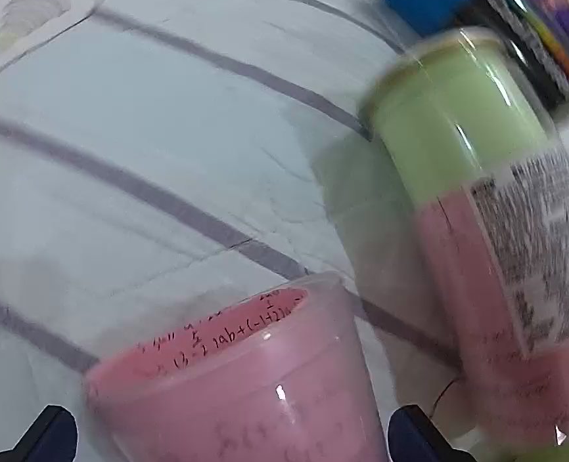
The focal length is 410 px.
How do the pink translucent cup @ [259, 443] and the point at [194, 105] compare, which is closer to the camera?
pink translucent cup @ [259, 443]
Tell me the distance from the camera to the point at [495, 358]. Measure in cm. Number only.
10.8
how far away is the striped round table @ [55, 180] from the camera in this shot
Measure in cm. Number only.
12.4
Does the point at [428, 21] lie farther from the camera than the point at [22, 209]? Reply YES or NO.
YES
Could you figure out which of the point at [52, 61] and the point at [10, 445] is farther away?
point at [52, 61]
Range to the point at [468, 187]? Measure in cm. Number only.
10.8
